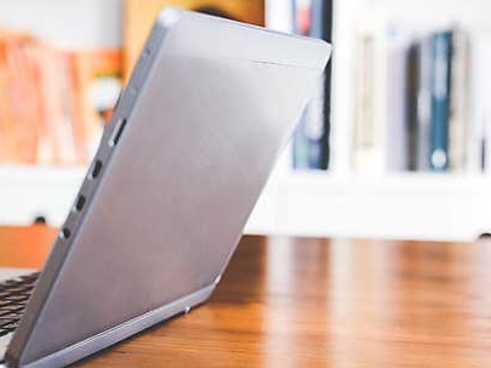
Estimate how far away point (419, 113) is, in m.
1.990
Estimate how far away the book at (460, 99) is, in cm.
196.4
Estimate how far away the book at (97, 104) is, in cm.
228.1
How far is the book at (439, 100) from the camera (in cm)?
197.8
